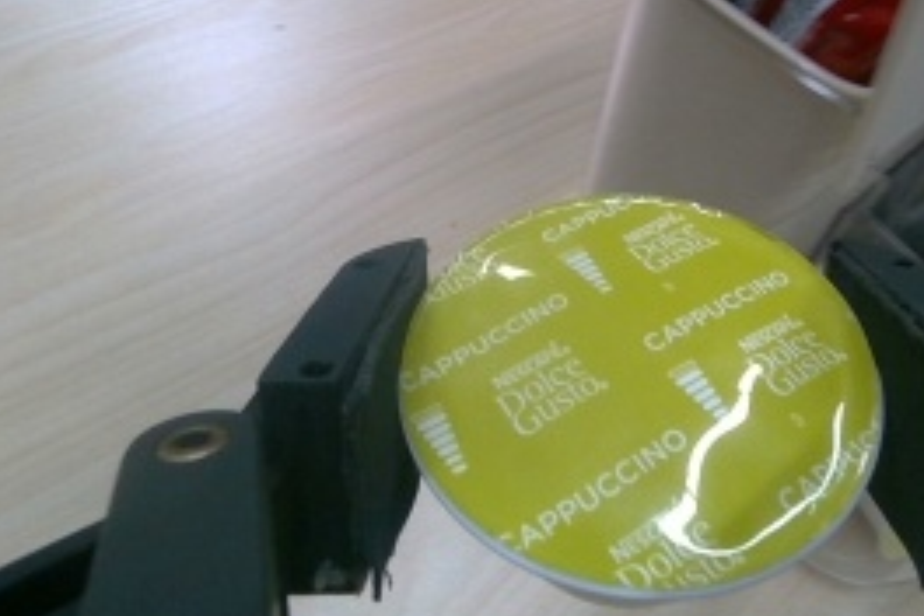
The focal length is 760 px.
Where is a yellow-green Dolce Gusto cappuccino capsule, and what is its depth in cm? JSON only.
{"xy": [642, 397], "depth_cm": 8.1}
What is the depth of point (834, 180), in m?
0.152
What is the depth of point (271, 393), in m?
0.069
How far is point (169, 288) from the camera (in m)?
0.244
